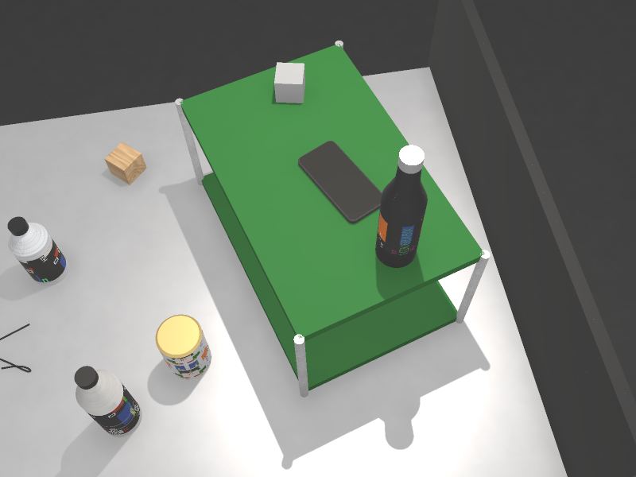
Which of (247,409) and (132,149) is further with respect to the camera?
(132,149)

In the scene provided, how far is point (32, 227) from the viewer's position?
1181 millimetres

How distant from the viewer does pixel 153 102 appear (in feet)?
8.302

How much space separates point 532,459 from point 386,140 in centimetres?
55.9

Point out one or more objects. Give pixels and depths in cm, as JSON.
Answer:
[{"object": "phone", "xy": [341, 181], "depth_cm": 108.8}, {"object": "cube", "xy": [126, 163], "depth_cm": 135.3}]

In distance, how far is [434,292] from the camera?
124.5 cm

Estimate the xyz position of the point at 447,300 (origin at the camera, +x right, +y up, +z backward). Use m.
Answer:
(0.227, -0.110, -1.236)

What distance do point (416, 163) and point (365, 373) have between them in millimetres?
481

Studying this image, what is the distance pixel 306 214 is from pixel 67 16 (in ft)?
6.936

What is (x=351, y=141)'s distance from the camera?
3.731 feet

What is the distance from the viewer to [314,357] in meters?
1.187

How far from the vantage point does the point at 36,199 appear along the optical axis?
1.375m

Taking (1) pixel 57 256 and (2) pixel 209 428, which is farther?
(1) pixel 57 256

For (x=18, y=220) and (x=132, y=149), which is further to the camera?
(x=132, y=149)

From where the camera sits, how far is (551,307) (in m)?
1.061

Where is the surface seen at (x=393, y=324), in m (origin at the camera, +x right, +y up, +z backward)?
(0.131, -0.149, -1.215)

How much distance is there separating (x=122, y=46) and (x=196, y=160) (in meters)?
1.561

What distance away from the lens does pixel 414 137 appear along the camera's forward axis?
144.0 cm
